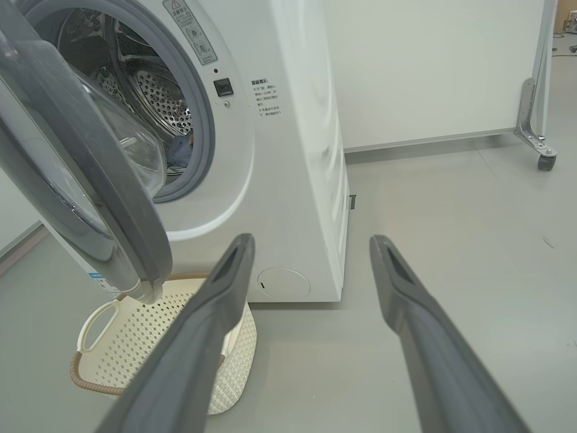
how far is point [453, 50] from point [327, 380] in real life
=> 36.3 inches
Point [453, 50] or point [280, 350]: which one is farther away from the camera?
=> point [453, 50]
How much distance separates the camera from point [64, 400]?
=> 22.6 inches
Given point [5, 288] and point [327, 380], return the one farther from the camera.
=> point [5, 288]
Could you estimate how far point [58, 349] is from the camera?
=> 27.1 inches
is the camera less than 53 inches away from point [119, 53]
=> yep
